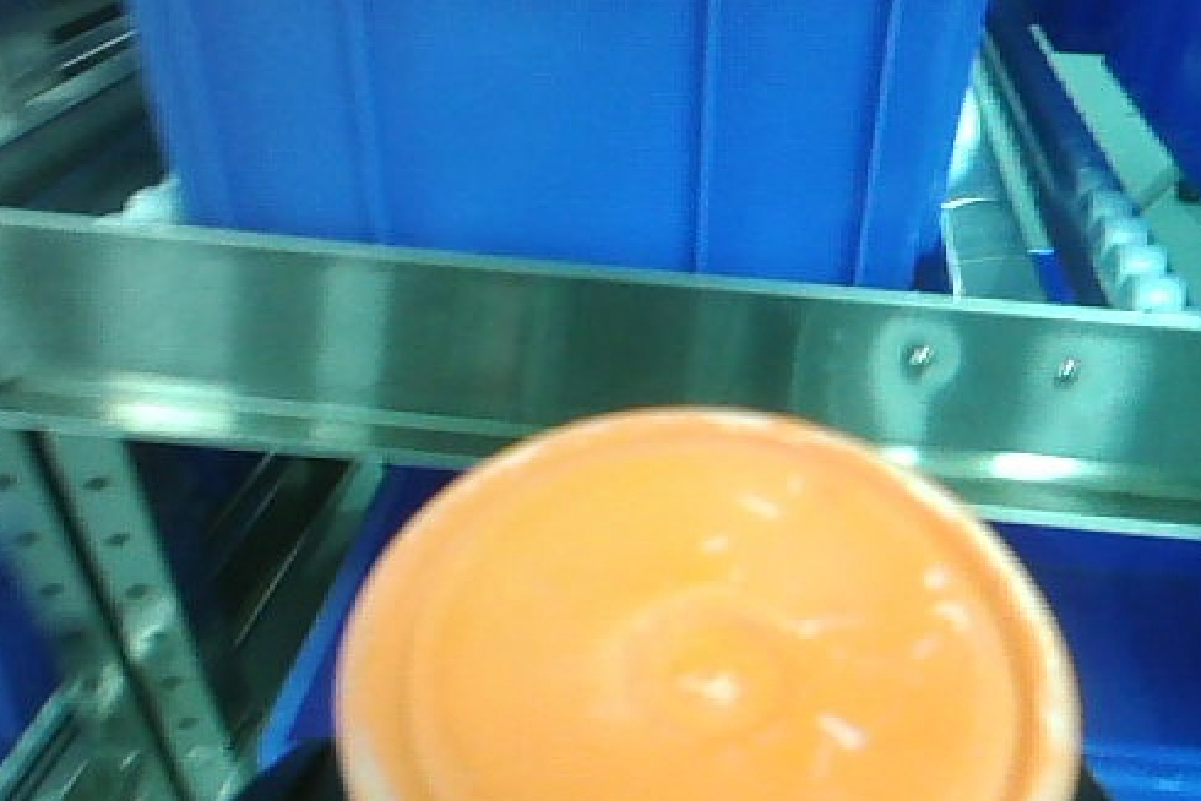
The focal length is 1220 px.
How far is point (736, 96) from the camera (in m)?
0.450
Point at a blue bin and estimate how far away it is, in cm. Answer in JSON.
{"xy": [707, 104], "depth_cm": 44.9}
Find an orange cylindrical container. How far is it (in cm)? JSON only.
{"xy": [707, 704], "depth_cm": 8.2}
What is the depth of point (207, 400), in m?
0.523
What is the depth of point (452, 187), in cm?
47.6
